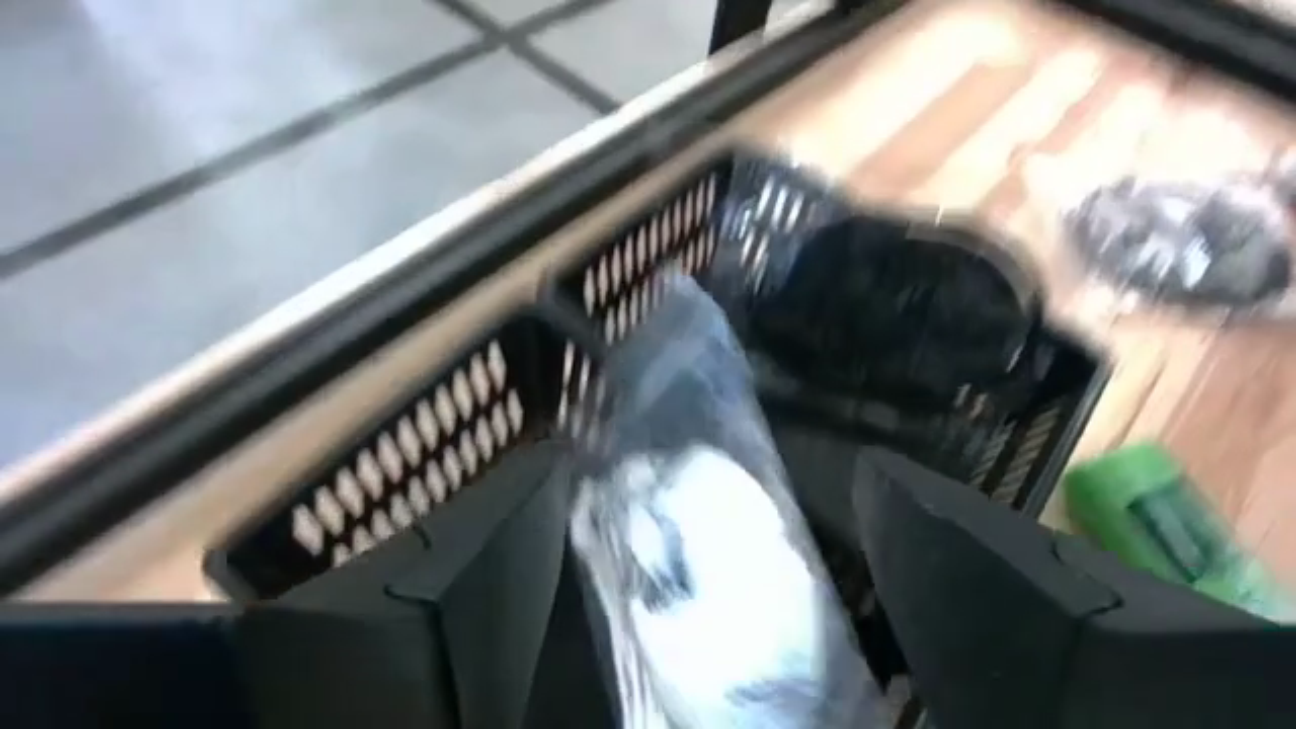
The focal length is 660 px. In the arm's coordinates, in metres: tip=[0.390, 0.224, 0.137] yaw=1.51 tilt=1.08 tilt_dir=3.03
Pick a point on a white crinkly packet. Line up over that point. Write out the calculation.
White crinkly packet: pixel (689, 529)
Going straight down, the gripper lands at: (663, 642)
Gap right in the picture ≈ 0.006 m
Gap up in the picture ≈ 0.023 m
Picture right, in the arm's axes = (cos(yaw), sin(yaw)) = (cos(1.51), sin(1.51)) = (0.061, 0.998)
Picture up, in the arm's axes = (-sin(yaw), cos(yaw)) = (-0.998, 0.061)
Move = gap right × picture right + gap up × picture up = 0.006 × (0.061, 0.998) + 0.023 × (-0.998, 0.061) = (-0.023, 0.007) m
New position = tip + move = (0.390, 0.224) + (-0.023, 0.007) = (0.367, 0.231) m
Distance to move = √((-0.023)² + 0.007²) = 0.024 m
Already lined up (within 0.02 m)? 0.024 ≥ 0.02, so no
